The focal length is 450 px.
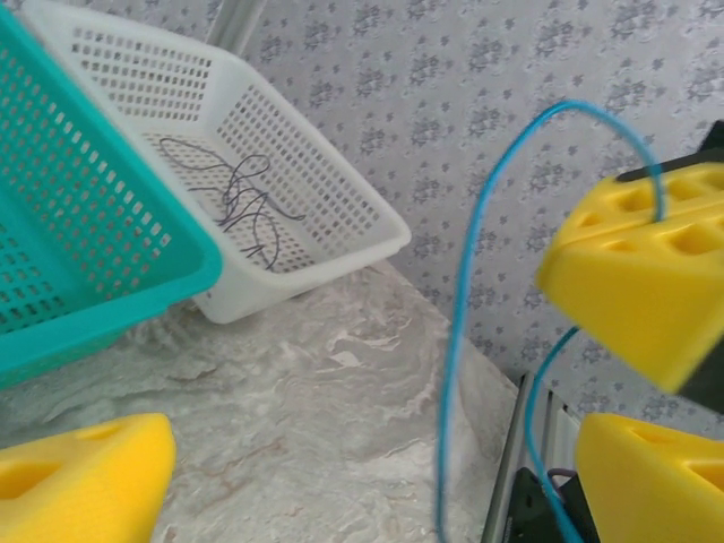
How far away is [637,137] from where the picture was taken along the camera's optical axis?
553mm

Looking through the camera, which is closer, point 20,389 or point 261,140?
point 20,389

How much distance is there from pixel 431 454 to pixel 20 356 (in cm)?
35.9

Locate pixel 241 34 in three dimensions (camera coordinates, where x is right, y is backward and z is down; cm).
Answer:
(-20.8, -72.7, -39.2)

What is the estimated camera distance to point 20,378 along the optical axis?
25.7 cm

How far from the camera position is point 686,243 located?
0.335 ft

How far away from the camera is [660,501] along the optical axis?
68mm

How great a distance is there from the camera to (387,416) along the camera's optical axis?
1.429ft

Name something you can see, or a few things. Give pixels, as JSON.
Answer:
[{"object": "dark cable", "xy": [238, 198]}, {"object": "blue cable", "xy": [458, 339]}]

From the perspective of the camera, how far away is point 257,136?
568 mm

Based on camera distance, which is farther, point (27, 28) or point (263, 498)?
point (27, 28)

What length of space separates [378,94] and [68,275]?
50.0 centimetres

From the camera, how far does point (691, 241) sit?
10.1cm

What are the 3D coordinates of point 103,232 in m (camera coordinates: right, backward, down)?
(-0.189, -0.315, -0.028)

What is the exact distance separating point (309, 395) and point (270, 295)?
0.105 meters

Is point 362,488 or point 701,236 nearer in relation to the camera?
point 701,236

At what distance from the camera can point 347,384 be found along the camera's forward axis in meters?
0.435

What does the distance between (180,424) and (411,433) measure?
224mm
